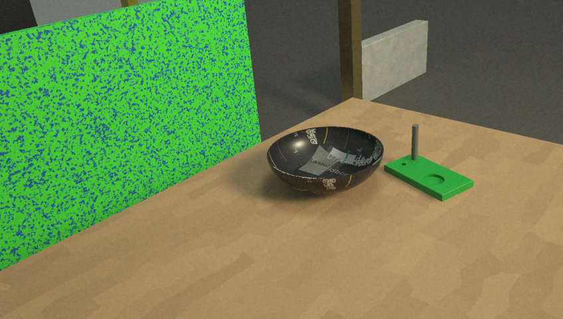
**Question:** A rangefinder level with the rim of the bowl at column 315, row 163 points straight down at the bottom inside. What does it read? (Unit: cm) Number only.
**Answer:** 3

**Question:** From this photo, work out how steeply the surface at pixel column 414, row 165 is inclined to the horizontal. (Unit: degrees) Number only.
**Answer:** 0

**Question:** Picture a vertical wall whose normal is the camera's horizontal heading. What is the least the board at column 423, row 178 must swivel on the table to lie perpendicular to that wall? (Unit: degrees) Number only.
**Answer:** 29

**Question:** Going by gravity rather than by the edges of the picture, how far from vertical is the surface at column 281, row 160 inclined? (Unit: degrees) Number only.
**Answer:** 41

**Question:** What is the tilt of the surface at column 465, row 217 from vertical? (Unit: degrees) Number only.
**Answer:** 90

